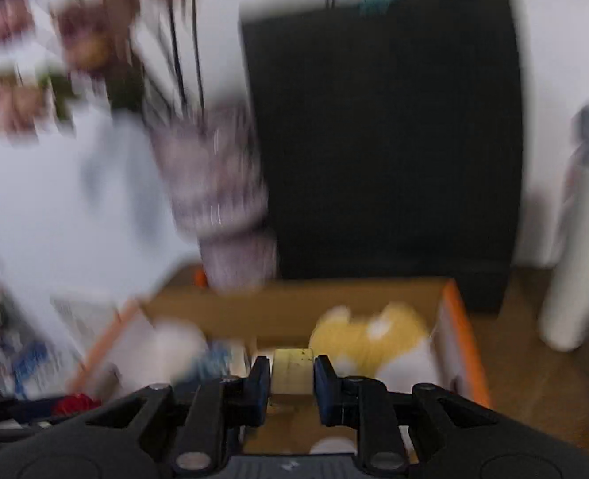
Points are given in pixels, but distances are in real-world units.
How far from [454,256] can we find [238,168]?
0.240 metres

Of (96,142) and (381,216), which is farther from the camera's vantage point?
(96,142)

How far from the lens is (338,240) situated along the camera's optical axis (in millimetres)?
336

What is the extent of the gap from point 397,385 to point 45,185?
2.709 feet

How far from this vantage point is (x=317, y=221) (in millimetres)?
332

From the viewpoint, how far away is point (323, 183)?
310 mm

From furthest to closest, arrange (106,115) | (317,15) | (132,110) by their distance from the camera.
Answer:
(106,115), (132,110), (317,15)

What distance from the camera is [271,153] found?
0.309m

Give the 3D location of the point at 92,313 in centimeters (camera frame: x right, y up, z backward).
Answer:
(-60.0, -20.1, -82.6)

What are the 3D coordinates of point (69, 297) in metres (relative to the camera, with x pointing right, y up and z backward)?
(-0.700, -0.155, -0.837)

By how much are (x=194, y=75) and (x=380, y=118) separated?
0.188 m

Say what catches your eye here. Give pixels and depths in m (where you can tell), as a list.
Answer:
- pale yellow block (293, 372): 0.117 m
- brown table (529, 365): 0.241 m
- white bottle (587, 249)
- rose (74, 405): 0.164 m

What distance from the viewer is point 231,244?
389 mm

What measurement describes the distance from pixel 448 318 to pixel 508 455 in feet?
0.710

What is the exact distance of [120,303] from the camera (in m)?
0.753

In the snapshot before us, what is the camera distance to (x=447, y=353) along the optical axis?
239 millimetres

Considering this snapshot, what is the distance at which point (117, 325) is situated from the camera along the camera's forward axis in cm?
29.8

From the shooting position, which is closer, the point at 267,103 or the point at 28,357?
the point at 267,103
